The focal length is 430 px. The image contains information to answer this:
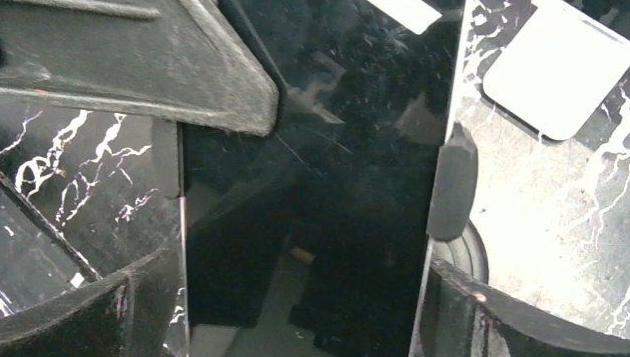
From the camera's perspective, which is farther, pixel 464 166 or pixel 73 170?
pixel 73 170

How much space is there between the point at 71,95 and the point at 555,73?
0.278m

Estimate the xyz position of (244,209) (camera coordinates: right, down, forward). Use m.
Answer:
(-0.019, 0.008, 0.114)

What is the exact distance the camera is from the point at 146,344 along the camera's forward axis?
4.60 inches

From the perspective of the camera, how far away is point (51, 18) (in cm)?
9.5

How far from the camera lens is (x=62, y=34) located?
96 mm

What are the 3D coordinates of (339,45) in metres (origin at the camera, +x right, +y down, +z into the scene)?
(0.006, -0.029, 0.098)

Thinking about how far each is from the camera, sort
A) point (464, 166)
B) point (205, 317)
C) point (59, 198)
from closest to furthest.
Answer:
point (464, 166)
point (205, 317)
point (59, 198)

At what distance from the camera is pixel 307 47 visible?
99 millimetres

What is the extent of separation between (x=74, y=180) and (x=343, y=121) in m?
0.317

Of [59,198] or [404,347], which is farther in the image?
[59,198]

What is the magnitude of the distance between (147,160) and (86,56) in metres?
0.251

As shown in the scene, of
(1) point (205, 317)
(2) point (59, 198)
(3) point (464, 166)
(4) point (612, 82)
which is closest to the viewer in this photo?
(3) point (464, 166)

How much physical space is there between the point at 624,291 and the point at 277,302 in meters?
0.243

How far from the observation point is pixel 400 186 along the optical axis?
10.3 centimetres

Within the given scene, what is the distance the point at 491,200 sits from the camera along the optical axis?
0.280 m

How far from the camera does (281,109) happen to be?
0.104 m

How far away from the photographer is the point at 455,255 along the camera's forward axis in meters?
0.279

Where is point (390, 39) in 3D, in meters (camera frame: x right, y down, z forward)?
(0.016, -0.030, 0.095)

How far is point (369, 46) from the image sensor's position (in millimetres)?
97

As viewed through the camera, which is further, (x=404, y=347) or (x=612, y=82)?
(x=612, y=82)

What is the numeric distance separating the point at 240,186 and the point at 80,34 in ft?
0.160

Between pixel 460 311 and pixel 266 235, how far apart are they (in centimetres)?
5.2
